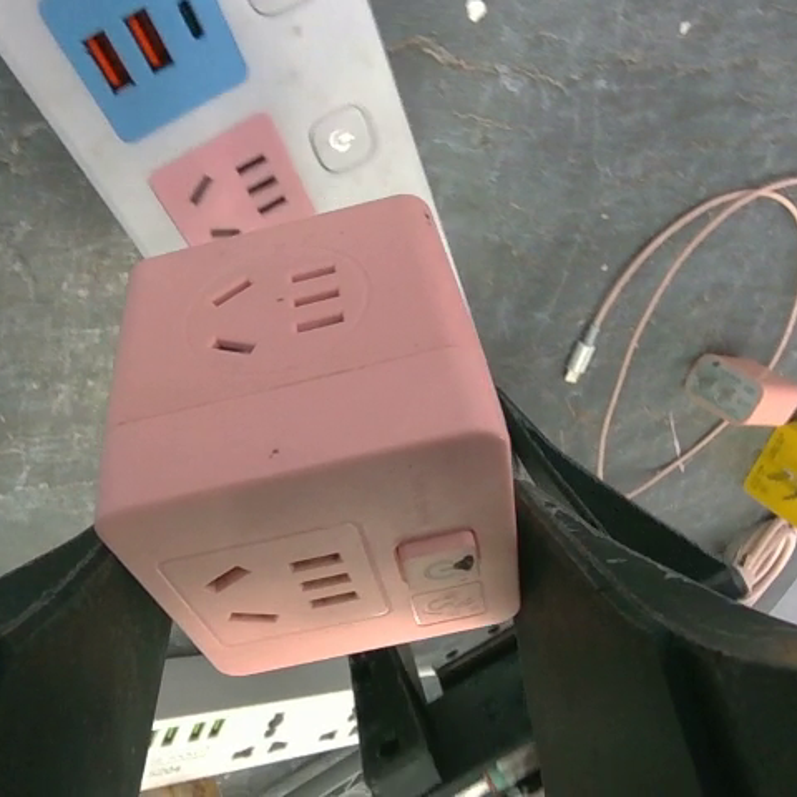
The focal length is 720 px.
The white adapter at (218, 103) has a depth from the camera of 6.7 inches.
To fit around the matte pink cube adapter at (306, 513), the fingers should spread 2.2 inches.
